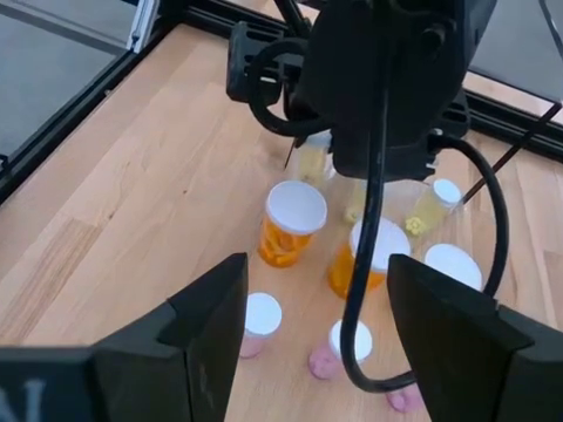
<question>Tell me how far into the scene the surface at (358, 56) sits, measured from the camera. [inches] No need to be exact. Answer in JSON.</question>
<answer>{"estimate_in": 6}</answer>
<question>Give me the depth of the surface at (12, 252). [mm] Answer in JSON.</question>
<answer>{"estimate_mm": 325}</answer>
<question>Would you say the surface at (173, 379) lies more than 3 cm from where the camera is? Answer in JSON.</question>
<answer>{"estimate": true}</answer>
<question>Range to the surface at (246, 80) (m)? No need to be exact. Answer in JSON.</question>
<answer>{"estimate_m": 0.23}</answer>
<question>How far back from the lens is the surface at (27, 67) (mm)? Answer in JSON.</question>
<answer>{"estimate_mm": 1650}</answer>
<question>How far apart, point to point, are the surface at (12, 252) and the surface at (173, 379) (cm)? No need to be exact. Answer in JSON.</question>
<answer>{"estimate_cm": 34}</answer>
